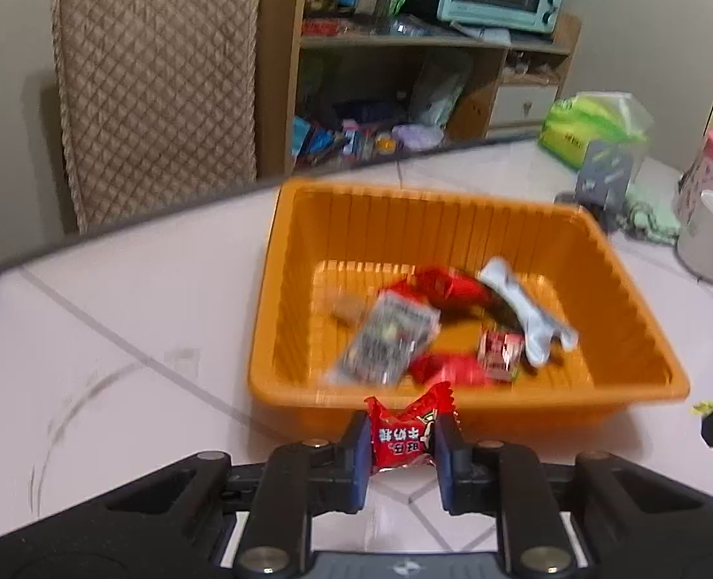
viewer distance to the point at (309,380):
13 inches
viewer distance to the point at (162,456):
11 inches
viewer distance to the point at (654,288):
18 inches
